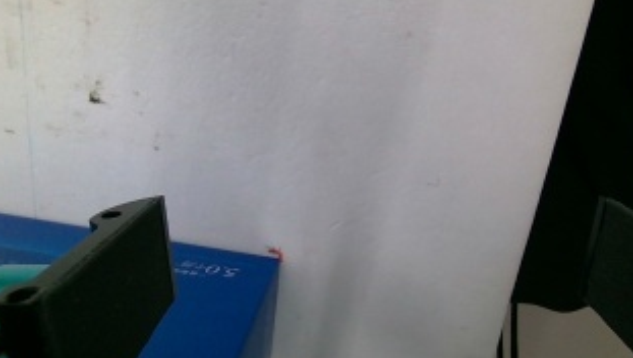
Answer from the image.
Q: Which lies at the greater depth: the box seen at <202, 356> or the point at <55, 125>?
A: Out of the box seen at <202, 356> and the point at <55, 125>, the one further from the camera is the point at <55, 125>.
Q: How much extra distance from the camera does the point at <593, 206> have compared with the point at <198, 133> (mm)?
A: How much farther the point at <593, 206> is than the point at <198, 133> from the camera: 76 mm.
Q: Which one is farther, camera-wise: the point at <542, 35> or the point at <599, 76>?
A: Of the point at <542, 35> and the point at <599, 76>, the more remote from the camera is the point at <599, 76>.
Q: What's the distance to the point at <253, 51> from the camera position (mm)?
A: Along the camera's viewing axis, the point at <253, 51> is 245 mm out.
Q: How far back from the lens is the point at <55, 147> (mm)?
A: The z-distance from the camera to the point at <55, 147> is 269 mm.
